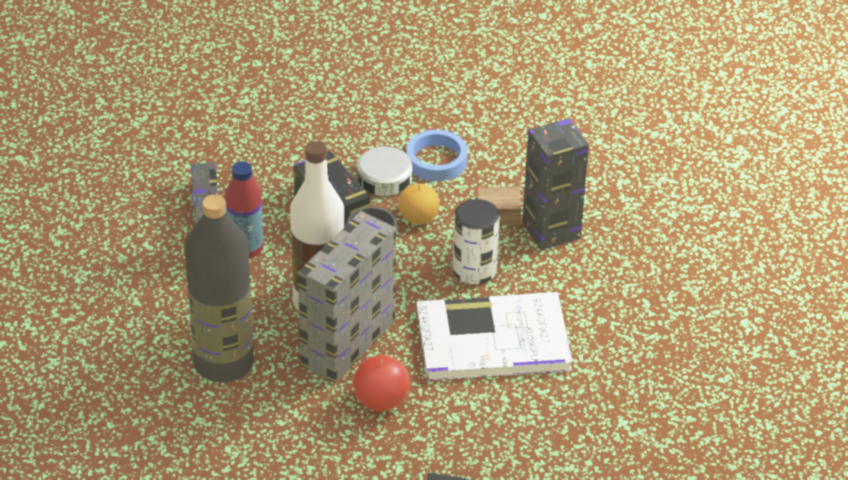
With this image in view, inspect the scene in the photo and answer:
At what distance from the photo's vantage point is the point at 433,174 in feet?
11.948

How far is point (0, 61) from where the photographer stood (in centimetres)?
384.7

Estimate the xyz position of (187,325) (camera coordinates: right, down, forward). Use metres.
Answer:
(-0.347, 0.126, 3.412)

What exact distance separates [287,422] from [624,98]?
0.889 meters

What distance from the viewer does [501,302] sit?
3432mm

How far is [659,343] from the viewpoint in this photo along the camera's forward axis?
3.403 meters

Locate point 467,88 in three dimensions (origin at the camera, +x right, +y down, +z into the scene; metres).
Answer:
(0.071, -0.249, 3.818)

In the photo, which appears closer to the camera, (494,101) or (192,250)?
(192,250)

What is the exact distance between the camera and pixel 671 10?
13.052 ft

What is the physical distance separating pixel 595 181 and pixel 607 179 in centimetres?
2.0

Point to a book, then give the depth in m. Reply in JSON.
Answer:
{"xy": [493, 336], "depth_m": 3.381}

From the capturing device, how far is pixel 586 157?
3.445 metres

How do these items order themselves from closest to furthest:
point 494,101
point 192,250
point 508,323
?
point 192,250 → point 508,323 → point 494,101

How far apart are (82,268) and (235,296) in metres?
0.373

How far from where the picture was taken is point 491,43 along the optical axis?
12.809ft

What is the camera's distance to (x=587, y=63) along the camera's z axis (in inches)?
152.37

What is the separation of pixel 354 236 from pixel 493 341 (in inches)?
10.55

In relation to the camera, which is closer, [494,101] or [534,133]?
[534,133]
